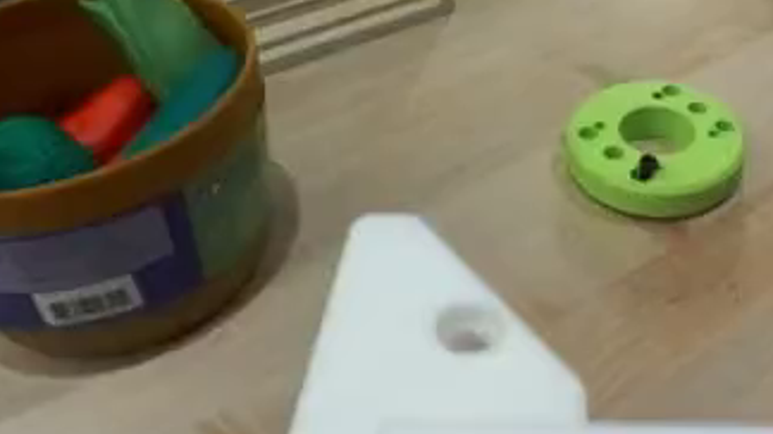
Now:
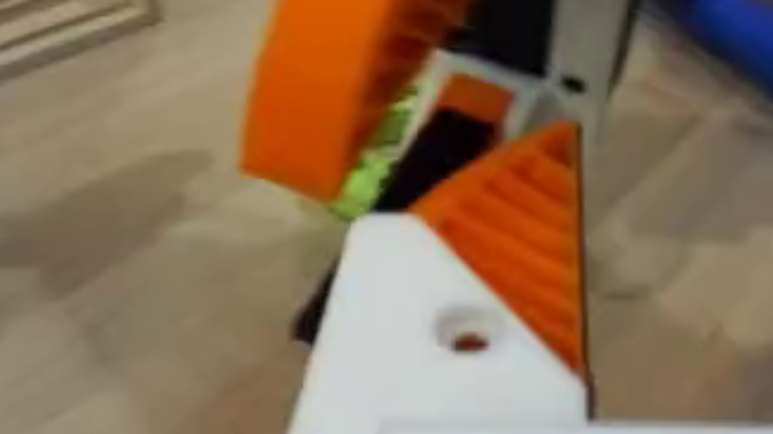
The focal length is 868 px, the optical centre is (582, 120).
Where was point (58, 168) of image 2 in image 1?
[365, 130]
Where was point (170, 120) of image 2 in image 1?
[456, 98]
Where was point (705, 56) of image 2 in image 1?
out of view
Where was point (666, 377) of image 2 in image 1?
out of view
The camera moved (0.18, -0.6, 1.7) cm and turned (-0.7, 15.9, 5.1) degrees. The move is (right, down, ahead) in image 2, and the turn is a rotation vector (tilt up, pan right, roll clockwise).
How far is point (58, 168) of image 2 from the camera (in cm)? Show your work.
Same point in image 1: (365, 130)
Lens distortion: small
With the camera's turn undone = (365, 130) rotated by (0.7, -15.9, -5.1) degrees = (84, 153)
Shift in x = 84 - 58 = 26 px
Pixels from centre = 84 - 582 = -498 px
Depth = (focal length * move right - pixels from centre * move ahead) / shift = (868 * 0.18 - (-498) * 1.7) / 26 = (156.24 - (-846.6)) / 26 = 1002.84 / 26 = 38.6 cm
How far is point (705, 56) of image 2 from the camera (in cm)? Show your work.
Same point in image 1: out of view, so can't triangulate
Depth by eye ≈ 53.6 cm
